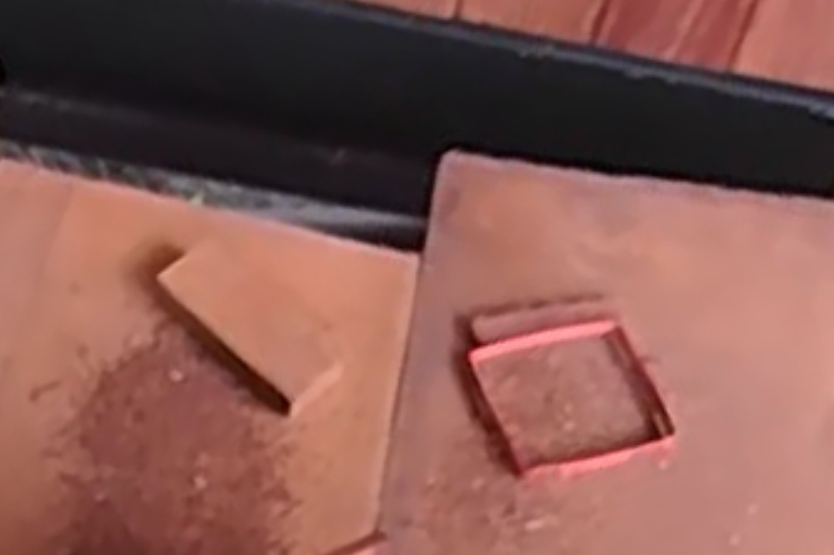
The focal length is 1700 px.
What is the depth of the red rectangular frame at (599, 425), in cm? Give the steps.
Edge pixels: (472, 397), (663, 397)
Actual size ≈ 7.9 cm
Size in the image = 663 − 472 = 191 px
Distance from the camera = focal length × actual size / size in the image = 1700 × 7.9 / 191 = 70.3 cm
